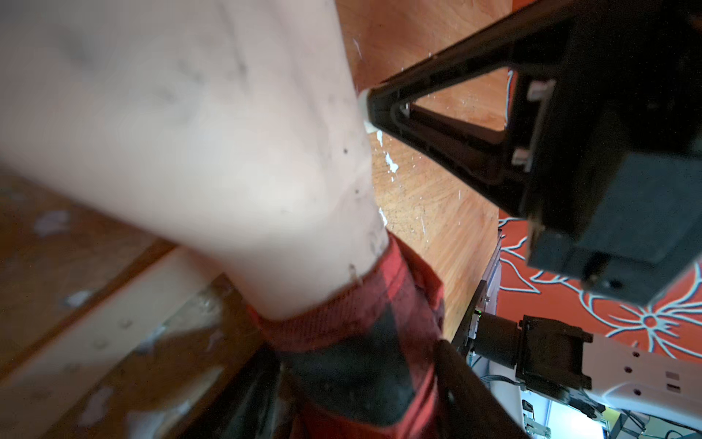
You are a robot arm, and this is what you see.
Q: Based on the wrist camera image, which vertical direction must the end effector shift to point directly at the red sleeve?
Head up to aim at the red sleeve.
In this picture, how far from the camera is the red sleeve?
About 7.2 cm from the camera.
